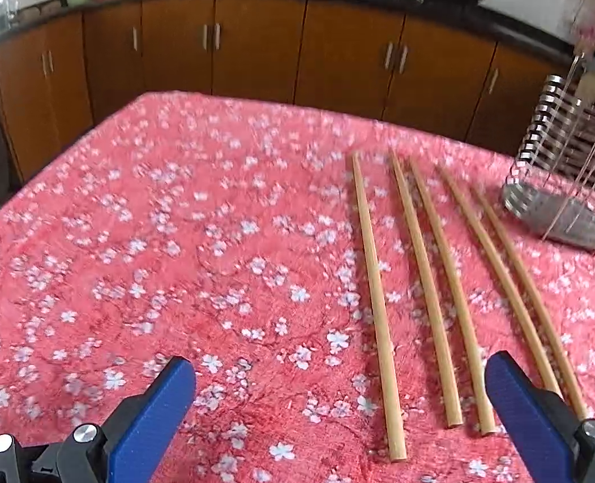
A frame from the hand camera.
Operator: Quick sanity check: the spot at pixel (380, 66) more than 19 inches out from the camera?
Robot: Yes.
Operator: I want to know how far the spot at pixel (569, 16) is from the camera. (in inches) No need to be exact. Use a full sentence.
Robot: The camera is separated from the spot at pixel (569, 16) by 44 inches.
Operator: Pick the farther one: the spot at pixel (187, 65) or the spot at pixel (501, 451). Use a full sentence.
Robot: Between the spot at pixel (501, 451) and the spot at pixel (187, 65), the one that lies farther from the camera is the spot at pixel (187, 65).
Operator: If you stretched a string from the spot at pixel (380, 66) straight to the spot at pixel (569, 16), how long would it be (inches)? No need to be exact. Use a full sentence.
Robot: The real-world distance between the spot at pixel (380, 66) and the spot at pixel (569, 16) is approximately 49 inches.
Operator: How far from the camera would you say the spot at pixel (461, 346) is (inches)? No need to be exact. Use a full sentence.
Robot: The depth of the spot at pixel (461, 346) is 7 inches.
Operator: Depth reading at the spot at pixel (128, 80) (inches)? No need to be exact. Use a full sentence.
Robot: From the lens, the spot at pixel (128, 80) is about 55 inches away.
